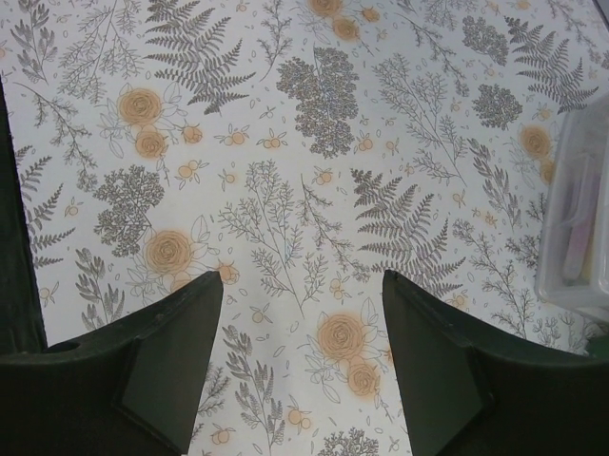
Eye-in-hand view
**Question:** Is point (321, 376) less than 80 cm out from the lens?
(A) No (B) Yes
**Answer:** B

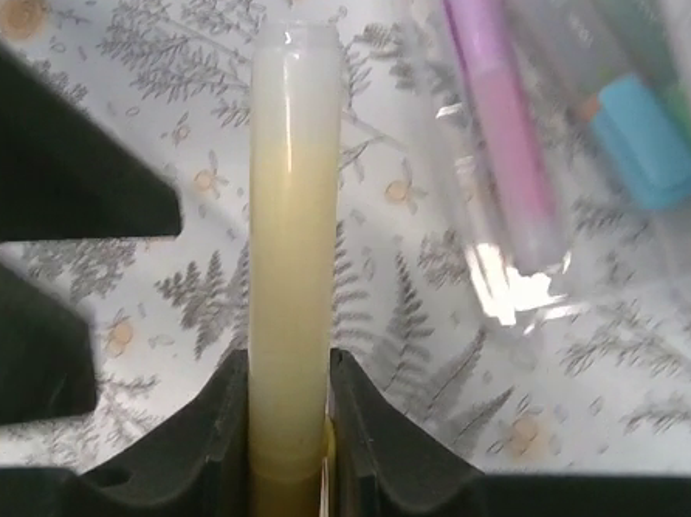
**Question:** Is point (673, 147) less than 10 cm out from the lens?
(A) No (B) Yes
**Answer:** A

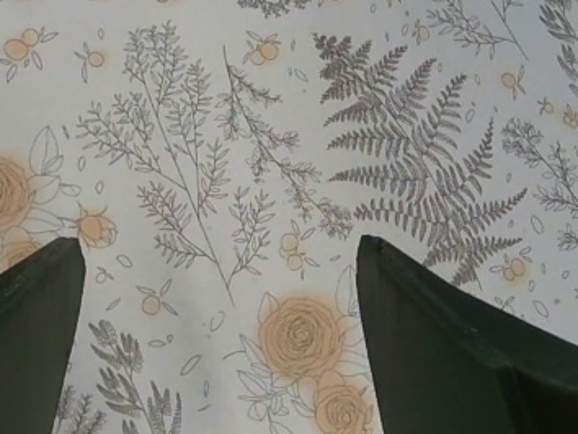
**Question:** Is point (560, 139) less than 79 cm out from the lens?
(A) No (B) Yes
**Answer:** B

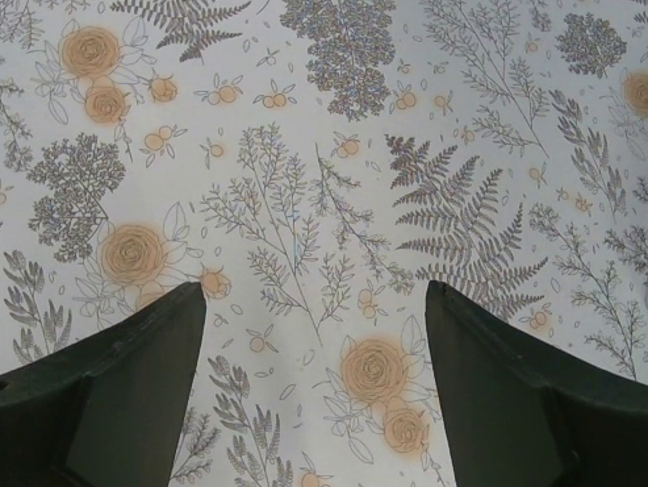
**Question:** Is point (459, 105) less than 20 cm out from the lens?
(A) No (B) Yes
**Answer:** A

